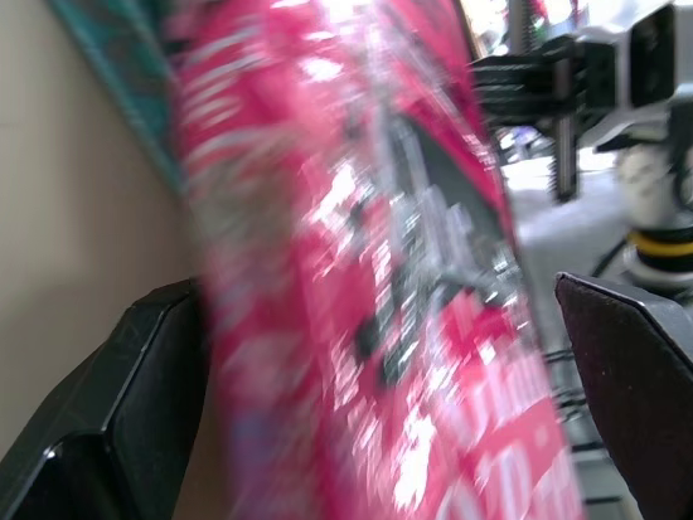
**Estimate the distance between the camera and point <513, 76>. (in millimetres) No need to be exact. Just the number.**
258

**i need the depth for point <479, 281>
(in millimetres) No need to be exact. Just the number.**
146

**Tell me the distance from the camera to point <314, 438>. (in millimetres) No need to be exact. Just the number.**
74

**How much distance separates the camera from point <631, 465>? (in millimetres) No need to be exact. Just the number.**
76

